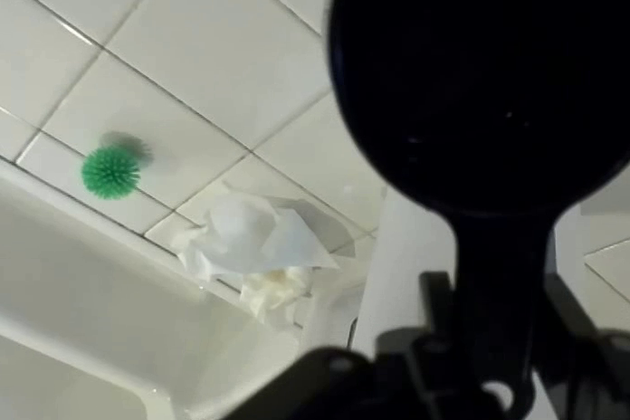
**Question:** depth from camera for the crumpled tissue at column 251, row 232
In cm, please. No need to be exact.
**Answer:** About 49 cm.

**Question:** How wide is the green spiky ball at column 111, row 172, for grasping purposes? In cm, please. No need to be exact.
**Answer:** Something like 4 cm.

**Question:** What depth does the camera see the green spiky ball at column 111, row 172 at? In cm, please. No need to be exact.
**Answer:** About 46 cm.

